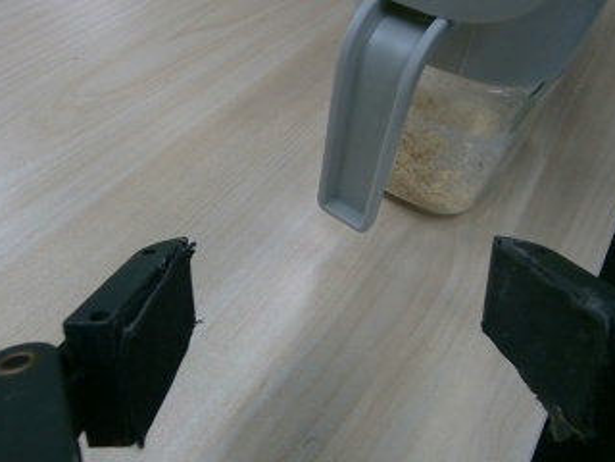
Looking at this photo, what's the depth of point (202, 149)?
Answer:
8.0 inches
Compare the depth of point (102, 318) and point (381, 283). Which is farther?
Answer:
Point (381, 283)
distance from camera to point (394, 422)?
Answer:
5.4 inches
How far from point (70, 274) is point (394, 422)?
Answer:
5.3 inches
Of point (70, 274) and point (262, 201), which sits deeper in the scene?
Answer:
Point (262, 201)
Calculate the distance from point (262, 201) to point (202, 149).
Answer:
1.7 inches
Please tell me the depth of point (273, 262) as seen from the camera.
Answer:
6.7 inches
